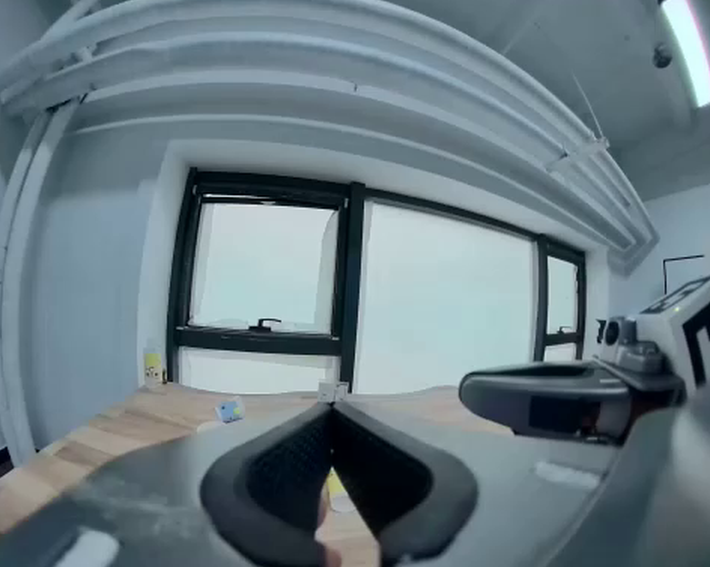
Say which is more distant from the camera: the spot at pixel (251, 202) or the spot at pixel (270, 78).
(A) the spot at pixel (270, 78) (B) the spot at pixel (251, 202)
(B) the spot at pixel (251, 202)
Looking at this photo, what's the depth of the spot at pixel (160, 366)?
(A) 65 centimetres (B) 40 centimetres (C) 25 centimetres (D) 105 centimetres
(A) 65 centimetres
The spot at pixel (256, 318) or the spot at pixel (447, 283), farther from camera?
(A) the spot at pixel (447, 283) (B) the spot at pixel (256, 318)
(A) the spot at pixel (447, 283)
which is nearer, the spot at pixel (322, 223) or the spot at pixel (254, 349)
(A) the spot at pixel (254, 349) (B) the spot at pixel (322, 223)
(A) the spot at pixel (254, 349)
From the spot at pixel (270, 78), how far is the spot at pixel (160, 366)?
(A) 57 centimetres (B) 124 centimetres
(B) 124 centimetres
